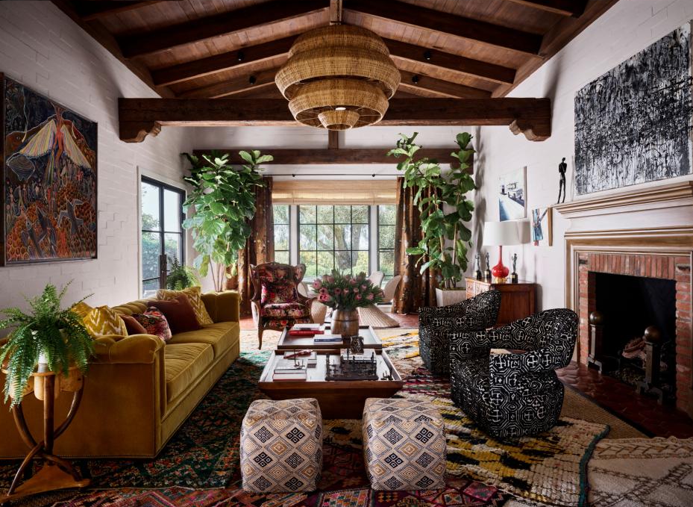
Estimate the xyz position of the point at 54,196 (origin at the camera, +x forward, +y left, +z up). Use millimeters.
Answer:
(3549, 2248, 443)

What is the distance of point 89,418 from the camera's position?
2496 millimetres

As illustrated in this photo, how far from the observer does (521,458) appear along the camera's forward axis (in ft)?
8.28

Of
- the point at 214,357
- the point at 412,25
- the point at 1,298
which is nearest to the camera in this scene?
the point at 1,298

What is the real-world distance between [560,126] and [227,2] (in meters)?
3.58

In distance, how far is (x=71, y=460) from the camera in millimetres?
2498

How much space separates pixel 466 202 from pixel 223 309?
3908 mm

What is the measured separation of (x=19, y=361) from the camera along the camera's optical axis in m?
2.05

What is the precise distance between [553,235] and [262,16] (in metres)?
3.81

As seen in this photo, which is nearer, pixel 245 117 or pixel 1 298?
pixel 1 298

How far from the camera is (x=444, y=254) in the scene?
701 centimetres

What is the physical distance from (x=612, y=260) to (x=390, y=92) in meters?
2.36

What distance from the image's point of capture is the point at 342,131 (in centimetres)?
770

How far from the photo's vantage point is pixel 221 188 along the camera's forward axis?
647 centimetres

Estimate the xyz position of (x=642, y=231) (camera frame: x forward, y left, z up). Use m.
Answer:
(3.47, -2.23, 0.16)

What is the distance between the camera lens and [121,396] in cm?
250

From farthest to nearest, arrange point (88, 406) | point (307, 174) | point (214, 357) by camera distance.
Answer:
1. point (307, 174)
2. point (214, 357)
3. point (88, 406)

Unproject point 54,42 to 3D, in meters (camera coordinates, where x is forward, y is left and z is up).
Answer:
(3.63, 2.31, 1.66)

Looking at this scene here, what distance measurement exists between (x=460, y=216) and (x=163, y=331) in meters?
4.63

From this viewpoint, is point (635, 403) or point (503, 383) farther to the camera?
point (635, 403)

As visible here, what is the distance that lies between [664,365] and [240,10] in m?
5.06

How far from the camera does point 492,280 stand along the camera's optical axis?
18.7 feet

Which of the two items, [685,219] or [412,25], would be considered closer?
[685,219]
